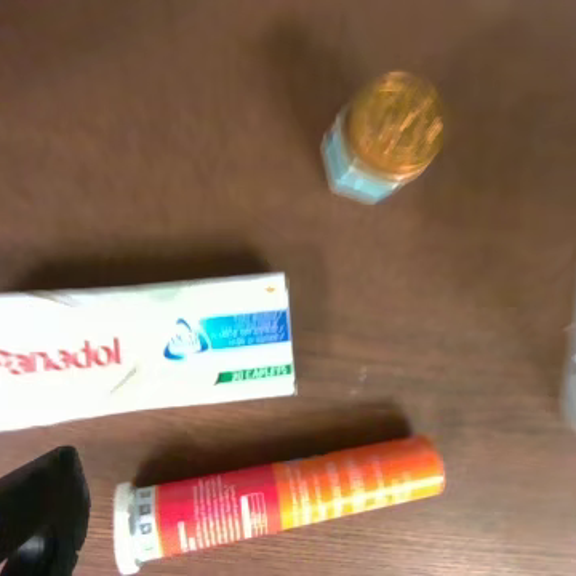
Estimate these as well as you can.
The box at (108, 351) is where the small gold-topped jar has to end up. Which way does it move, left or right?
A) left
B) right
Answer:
A) left
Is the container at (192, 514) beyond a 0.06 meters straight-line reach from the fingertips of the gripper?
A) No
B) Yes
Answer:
B) Yes
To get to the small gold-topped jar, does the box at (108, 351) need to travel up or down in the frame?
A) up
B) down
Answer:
A) up
